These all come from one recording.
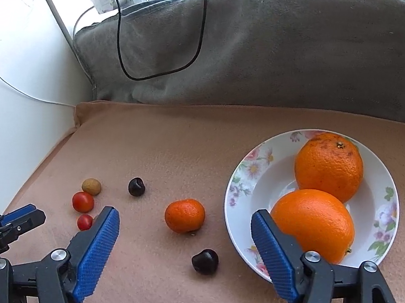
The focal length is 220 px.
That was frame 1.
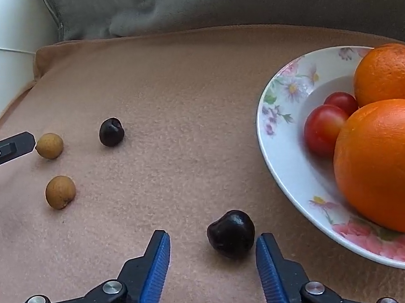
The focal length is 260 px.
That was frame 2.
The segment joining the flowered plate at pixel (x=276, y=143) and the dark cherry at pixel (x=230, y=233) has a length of 2 in.
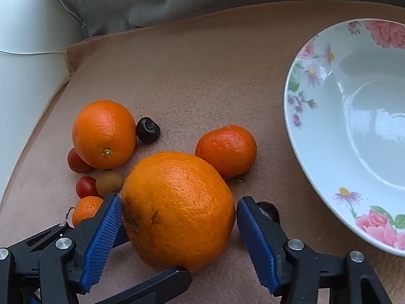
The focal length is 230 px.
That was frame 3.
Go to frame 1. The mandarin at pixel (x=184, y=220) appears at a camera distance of 8 in.
